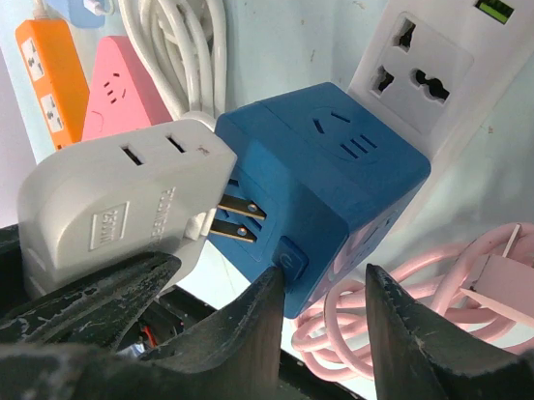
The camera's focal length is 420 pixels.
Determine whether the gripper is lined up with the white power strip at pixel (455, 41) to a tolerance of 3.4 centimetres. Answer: no
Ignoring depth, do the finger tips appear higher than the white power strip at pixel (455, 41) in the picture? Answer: No.
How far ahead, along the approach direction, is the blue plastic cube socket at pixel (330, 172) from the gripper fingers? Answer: About 1.6 centimetres.
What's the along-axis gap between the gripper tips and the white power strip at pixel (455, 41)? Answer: Still 5.8 centimetres.
